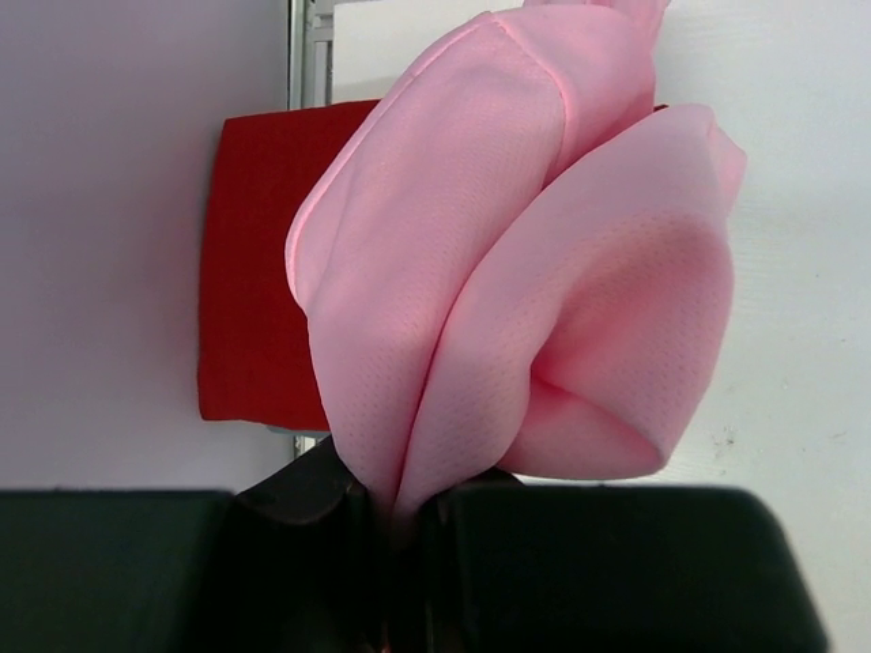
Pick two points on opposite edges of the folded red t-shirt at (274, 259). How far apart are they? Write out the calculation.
Physical span ≈ 20.2 cm
Opposite edges: (251, 421), (297, 110)
Span in pixels = √((297 - 251)² + (421 - 110)²) = 314 px
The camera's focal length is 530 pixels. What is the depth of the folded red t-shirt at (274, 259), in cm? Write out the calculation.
Depth = focal length × physical span / span in pixels = 530 × 20.2 / 314 = 34.1 cm
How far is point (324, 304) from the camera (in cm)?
10.6
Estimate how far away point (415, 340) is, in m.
0.09
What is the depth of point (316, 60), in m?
0.40
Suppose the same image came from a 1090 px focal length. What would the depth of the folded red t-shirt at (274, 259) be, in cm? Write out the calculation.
Depth = focal length × physical span / span in pixels = 1090 × 20.2 / 314 = 70.1 cm
